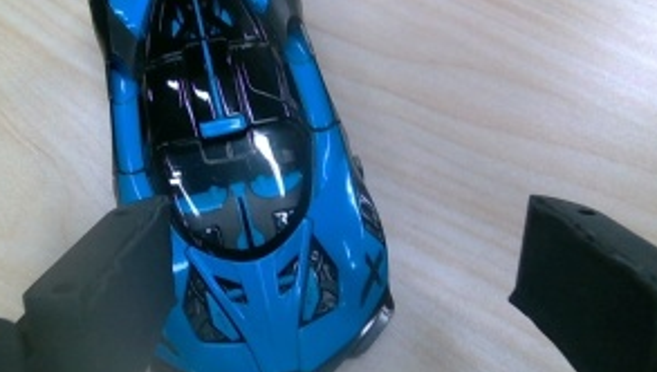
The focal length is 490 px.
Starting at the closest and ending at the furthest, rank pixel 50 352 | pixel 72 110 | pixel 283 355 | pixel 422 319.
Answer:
1. pixel 50 352
2. pixel 283 355
3. pixel 422 319
4. pixel 72 110

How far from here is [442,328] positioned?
0.137 m

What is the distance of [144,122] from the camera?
0.429ft

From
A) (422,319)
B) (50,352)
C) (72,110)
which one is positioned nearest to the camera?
(50,352)

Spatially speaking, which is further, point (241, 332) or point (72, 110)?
point (72, 110)

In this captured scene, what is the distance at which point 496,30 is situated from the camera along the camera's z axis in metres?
0.185

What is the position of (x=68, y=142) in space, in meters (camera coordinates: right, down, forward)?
(-0.087, -0.015, 0.157)

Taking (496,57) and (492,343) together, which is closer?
(492,343)

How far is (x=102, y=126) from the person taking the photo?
0.160 meters

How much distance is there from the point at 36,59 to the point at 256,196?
0.109 meters

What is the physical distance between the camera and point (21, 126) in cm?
15.9

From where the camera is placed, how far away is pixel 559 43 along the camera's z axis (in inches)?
7.26

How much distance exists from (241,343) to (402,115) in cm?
9.2

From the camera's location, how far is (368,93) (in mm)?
170

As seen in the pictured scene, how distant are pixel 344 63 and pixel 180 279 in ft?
0.327

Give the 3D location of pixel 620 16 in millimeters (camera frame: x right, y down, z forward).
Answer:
(111, -64, 192)

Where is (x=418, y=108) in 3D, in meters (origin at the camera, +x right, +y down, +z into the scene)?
(0.030, -0.026, 0.168)

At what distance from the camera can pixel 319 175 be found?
130mm

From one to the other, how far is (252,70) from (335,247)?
4.9 centimetres

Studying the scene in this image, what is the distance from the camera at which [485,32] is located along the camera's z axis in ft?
0.605

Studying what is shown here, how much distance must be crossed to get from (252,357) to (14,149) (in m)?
0.108

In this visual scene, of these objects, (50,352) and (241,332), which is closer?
(50,352)

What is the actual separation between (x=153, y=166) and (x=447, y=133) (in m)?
0.094
